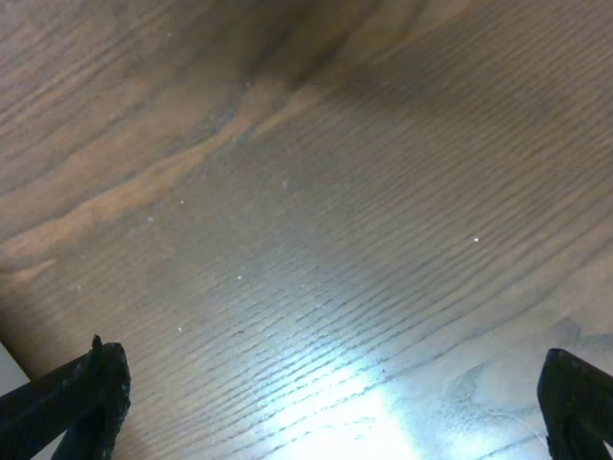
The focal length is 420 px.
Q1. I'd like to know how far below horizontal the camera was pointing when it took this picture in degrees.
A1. 82

